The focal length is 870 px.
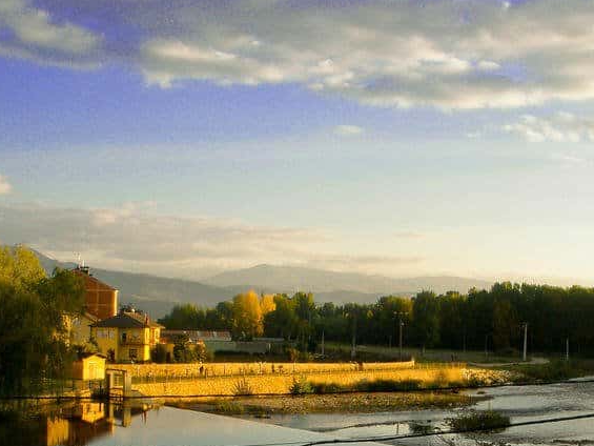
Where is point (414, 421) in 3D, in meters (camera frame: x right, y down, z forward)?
(7.13, 12.02, 53.08)

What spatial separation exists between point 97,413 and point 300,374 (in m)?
25.8

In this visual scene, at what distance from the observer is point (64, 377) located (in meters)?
45.9

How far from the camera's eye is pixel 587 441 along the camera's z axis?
1742 inches

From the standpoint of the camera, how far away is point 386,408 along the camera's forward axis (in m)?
61.3

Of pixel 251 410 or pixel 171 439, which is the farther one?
pixel 251 410

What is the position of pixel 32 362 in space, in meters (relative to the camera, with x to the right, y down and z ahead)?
(-13.14, 6.91, 42.70)

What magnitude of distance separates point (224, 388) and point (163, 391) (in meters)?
6.11

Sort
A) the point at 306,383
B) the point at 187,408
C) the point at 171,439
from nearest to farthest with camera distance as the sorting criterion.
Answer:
the point at 171,439, the point at 187,408, the point at 306,383

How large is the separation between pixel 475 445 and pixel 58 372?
2132 cm

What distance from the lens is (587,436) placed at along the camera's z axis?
46.6m

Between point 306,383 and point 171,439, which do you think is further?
point 306,383

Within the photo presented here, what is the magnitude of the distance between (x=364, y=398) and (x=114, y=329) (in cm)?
2351

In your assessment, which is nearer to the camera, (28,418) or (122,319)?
(28,418)

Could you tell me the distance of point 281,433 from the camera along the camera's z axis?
46.6 metres

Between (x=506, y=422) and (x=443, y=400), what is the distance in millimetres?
16374

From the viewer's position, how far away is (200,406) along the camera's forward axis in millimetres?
58614

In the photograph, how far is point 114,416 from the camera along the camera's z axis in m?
50.0

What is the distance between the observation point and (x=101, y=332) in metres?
77.2

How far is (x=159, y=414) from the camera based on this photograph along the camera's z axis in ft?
172

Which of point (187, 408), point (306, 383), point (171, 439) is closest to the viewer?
point (171, 439)

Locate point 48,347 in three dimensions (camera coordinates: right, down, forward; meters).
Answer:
(-12.55, 6.30, 43.58)

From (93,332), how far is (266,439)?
37.1 metres
